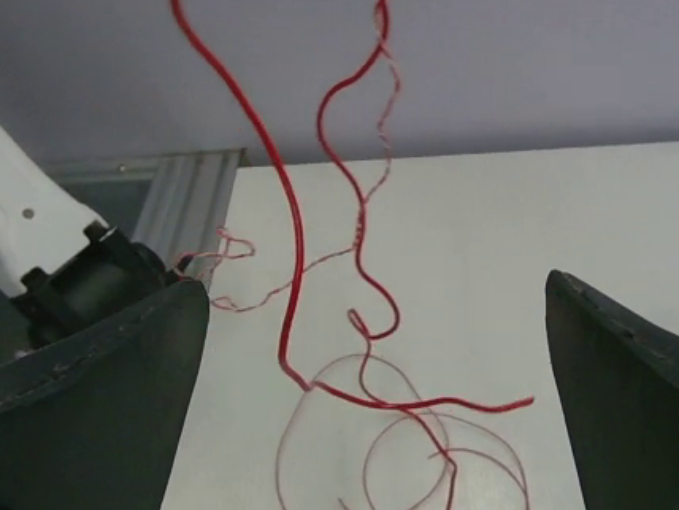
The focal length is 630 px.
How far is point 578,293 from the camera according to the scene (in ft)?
0.399

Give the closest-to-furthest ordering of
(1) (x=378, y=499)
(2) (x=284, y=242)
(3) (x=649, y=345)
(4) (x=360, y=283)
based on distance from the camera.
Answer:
1. (3) (x=649, y=345)
2. (1) (x=378, y=499)
3. (4) (x=360, y=283)
4. (2) (x=284, y=242)

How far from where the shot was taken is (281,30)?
0.603 m

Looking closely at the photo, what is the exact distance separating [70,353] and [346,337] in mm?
437

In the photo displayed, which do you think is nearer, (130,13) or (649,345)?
(649,345)

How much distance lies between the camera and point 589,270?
54.6 centimetres

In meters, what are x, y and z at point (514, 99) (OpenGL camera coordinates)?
(0.186, 0.165, -0.643)

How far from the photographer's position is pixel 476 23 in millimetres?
580

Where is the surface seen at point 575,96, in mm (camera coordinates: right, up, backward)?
(250, 168, -635)

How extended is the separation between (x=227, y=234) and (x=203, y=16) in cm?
21.1

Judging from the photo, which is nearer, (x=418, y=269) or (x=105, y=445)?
(x=105, y=445)

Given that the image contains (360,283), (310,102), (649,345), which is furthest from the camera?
(310,102)

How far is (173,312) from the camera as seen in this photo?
0.428ft

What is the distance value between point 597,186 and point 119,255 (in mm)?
455

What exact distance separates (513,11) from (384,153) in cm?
21.2

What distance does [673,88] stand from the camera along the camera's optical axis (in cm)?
62.0

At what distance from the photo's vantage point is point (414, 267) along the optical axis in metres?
0.575

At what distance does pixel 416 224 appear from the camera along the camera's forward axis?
2.005ft

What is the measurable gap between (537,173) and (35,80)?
53.1 centimetres

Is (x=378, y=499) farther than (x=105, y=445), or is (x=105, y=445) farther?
(x=378, y=499)

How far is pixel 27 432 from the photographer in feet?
0.269

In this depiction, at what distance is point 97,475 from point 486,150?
0.646m

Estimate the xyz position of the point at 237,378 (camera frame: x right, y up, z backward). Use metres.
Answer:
(-0.081, -0.098, -0.519)
